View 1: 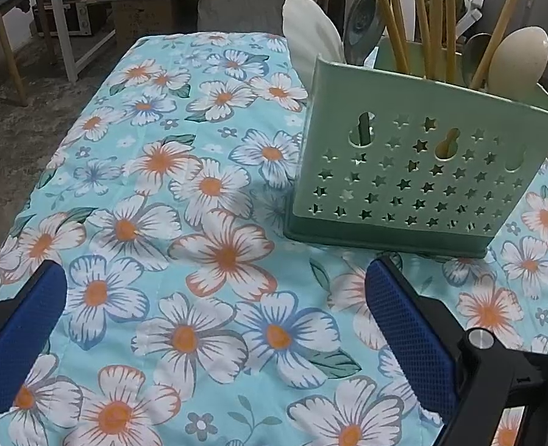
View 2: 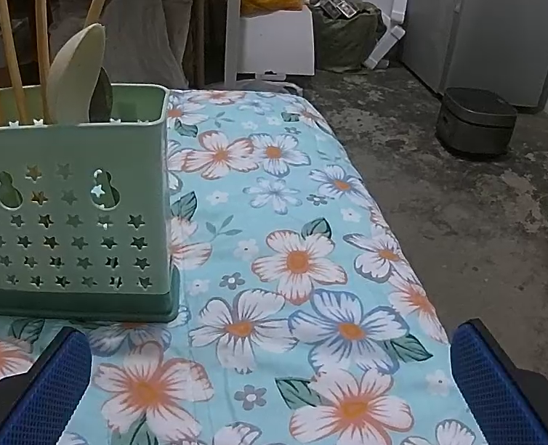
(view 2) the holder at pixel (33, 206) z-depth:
224 mm
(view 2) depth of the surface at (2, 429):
66 mm
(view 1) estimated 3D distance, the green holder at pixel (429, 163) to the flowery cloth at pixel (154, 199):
194 mm
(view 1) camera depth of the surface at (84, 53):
1373 mm
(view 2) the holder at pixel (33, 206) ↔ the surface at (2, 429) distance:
185 mm
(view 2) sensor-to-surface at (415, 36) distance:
2016 mm
